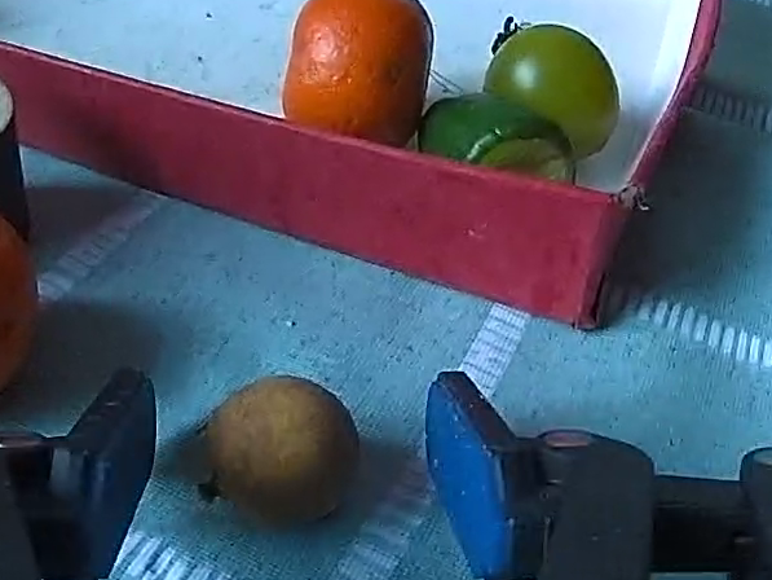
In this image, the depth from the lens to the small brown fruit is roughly 15 centimeters.
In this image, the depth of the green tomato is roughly 23 centimeters.
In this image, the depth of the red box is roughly 21 centimeters.
